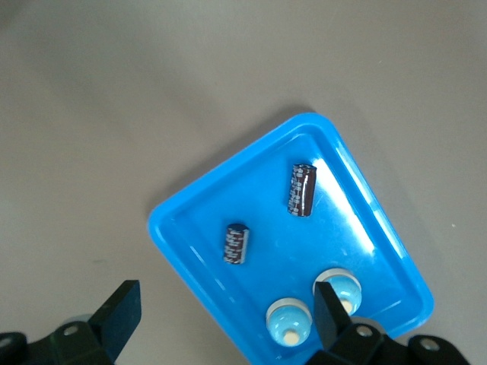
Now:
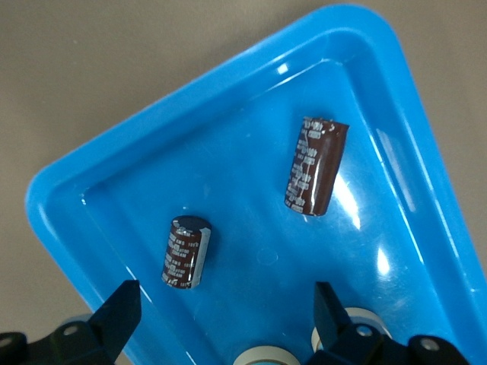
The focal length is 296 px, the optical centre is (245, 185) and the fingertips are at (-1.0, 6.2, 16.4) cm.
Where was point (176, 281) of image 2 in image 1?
[233, 260]
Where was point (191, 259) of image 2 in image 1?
[241, 247]
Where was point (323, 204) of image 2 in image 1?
[309, 210]
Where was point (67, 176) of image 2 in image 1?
[170, 209]
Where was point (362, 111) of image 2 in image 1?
[324, 158]
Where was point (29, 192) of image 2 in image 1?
[149, 219]
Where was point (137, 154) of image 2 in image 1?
[204, 193]
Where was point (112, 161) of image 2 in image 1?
[193, 198]
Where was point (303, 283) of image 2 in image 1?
[304, 256]
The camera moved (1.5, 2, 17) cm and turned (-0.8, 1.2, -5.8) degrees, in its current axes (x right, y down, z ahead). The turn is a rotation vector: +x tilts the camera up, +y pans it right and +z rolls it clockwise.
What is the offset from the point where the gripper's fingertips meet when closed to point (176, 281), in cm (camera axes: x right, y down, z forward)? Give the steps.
Same point in image 1: (233, 260)
Lens distortion: small
With the camera's turn undone = (233, 260) rotated by (0.8, -1.2, 5.8) degrees = (220, 254)
Parallax in x = 220 - 176 = 44 px
Pixels from centre = 220 - 245 = -25 px
Depth = (focal length * move right - pixels from centre * move ahead) / parallax = (296 * 1.5 - (-25) * 17) / 44 = (444 - (-425)) / 44 = 869 / 44 = 19.8 cm
Right of the camera = (x - centre x) * depth / focal length = (176 - 245) * 19.8 / 296 = -4.6 cm
Down from the camera = (y - centre y) * depth / focal length = (281 - 185) * 19.8 / 296 = 6.4 cm
From the fingertips = (right, down, depth) - fingertips = (-4.6, 6.4, 19.8) - (-1.0, 6.2, 16.4) = (-3.6, 0.2, 3.4) cm
If I closed now, would that point be between the fingertips? no
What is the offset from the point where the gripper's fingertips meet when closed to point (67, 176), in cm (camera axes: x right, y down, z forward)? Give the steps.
Same point in image 1: (170, 209)
Lens distortion: small
With the camera's turn undone = (170, 209) rotated by (0.8, -1.2, 5.8) degrees = (162, 197)
Parallax in x = 162 - 67 = 95 px
Pixels from centre = 162 - 245 = -83 px
Depth = (focal length * move right - pixels from centre * move ahead) / parallax = (296 * 1.5 - (-83) * 17) / 95 = (444 - (-1411)) / 95 = 1855 / 95 = 19.5 cm
Right of the camera: about -11.9 cm
Down from the camera: about -0.6 cm
From the fingertips = (right, down, depth) - fingertips = (-11.9, -0.6, 19.5) - (-1.0, 6.2, 16.4) = (-10.9, -6.8, 3.1) cm
If I closed now, would that point be between the fingertips? no
